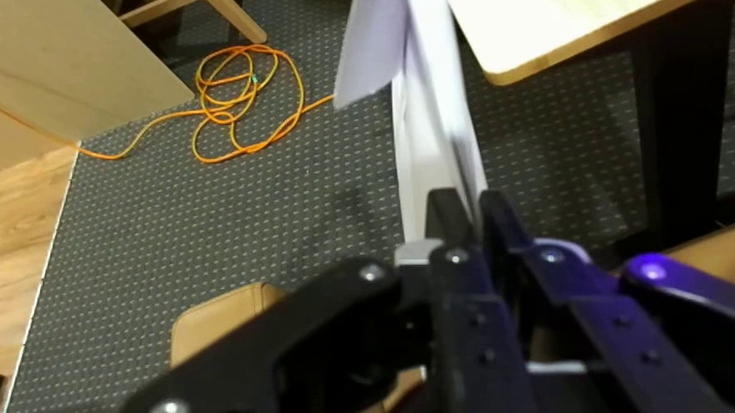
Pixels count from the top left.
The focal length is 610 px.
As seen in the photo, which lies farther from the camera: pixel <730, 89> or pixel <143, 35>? pixel <143, 35>
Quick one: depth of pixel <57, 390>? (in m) 1.47
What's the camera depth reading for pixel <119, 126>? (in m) 1.88
